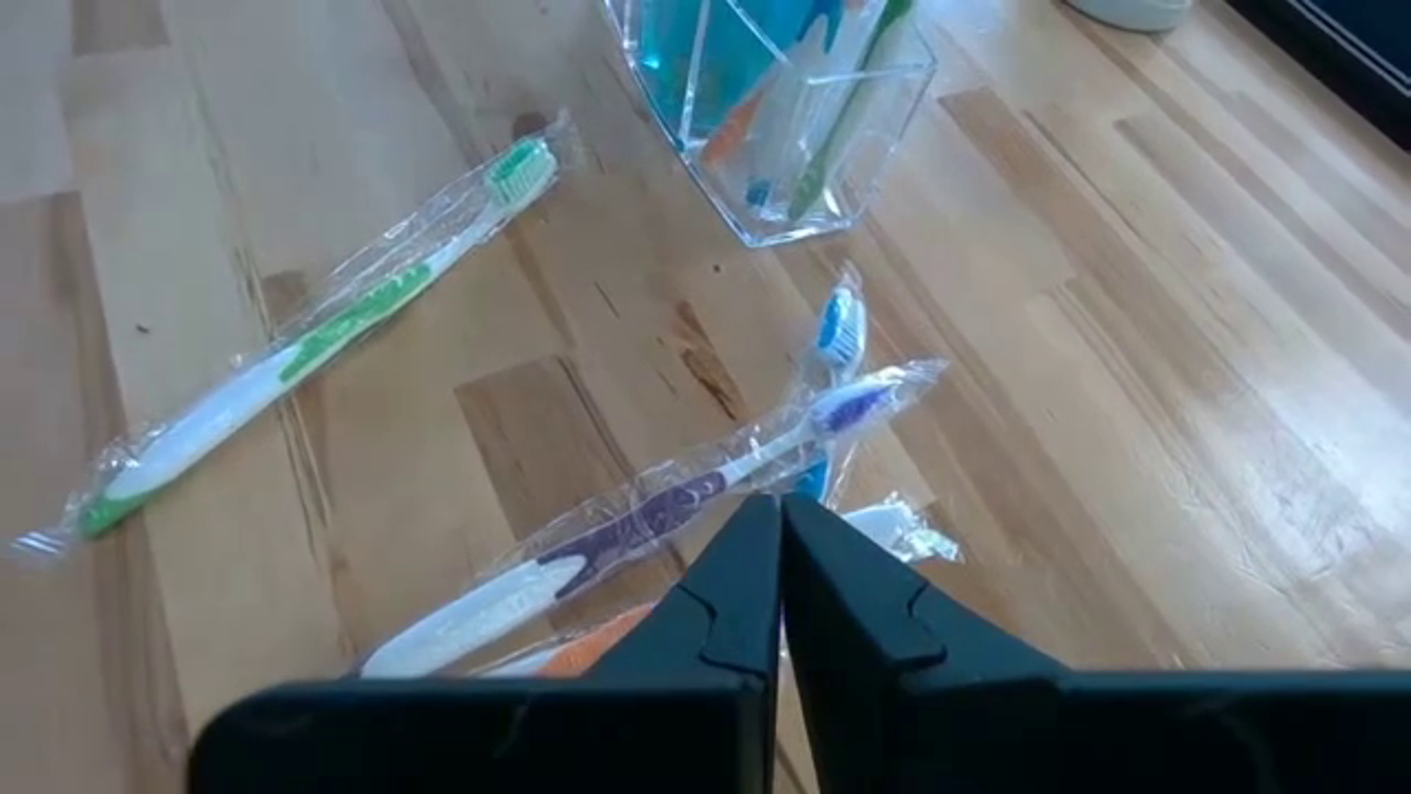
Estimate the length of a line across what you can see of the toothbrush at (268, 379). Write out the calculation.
True size ≈ 17.9 cm
Edge pixels: (80, 532), (551, 150)
Size in pixels = √((551 − 80)² + (532 − 150)²) = 606 px
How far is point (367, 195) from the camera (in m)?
0.255
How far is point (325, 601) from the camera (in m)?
0.186
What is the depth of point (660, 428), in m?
0.230
